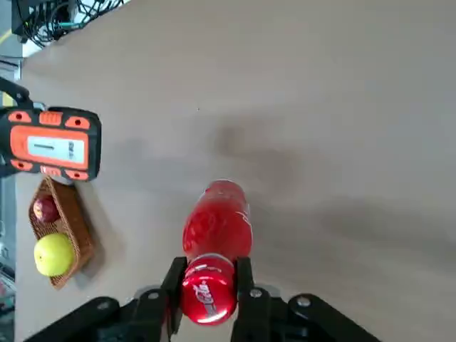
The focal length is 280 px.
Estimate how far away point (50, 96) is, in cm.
90.7
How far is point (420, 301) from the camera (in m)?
0.338
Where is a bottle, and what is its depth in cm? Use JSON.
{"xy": [217, 238], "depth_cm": 16.5}
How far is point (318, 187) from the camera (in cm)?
40.9
